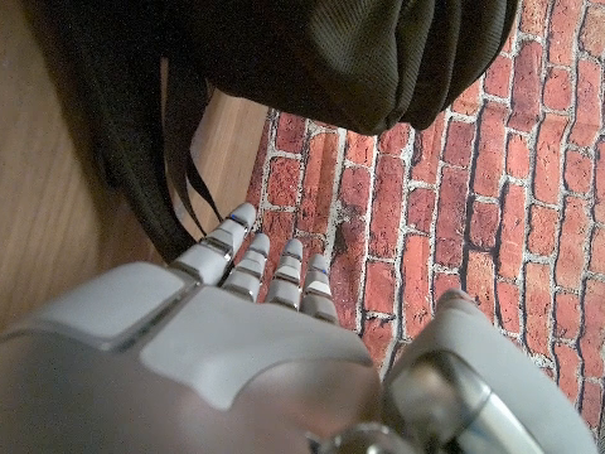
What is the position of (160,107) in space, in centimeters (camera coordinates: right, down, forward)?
(-7.9, -6.1, 16.5)

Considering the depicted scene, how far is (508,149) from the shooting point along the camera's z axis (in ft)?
1.848

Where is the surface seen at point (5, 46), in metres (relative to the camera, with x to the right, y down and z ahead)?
(-0.099, -0.056, 0.103)

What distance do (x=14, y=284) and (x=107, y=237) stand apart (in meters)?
0.053

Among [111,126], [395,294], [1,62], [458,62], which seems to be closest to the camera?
[1,62]

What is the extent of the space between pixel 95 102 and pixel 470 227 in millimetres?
602

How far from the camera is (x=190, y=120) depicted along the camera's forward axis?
0.571ft

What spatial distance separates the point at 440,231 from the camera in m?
0.540

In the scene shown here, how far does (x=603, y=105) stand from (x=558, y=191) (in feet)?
0.671

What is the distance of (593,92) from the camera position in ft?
1.884

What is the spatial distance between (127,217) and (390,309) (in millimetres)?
431

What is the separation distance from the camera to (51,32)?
11.6 cm

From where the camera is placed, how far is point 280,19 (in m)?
0.109

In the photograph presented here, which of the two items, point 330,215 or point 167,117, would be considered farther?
point 330,215

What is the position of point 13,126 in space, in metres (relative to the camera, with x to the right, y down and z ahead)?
(-0.105, -0.034, 0.111)

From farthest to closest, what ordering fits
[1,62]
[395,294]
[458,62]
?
1. [395,294]
2. [458,62]
3. [1,62]

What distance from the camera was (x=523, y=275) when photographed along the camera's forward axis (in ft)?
1.780

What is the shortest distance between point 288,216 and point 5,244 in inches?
16.37

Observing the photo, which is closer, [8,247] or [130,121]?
[8,247]

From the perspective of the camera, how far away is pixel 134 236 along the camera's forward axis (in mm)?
204

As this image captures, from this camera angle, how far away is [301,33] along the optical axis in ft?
0.360

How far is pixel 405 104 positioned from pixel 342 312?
15.29 inches

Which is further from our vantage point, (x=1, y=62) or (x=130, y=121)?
(x=130, y=121)
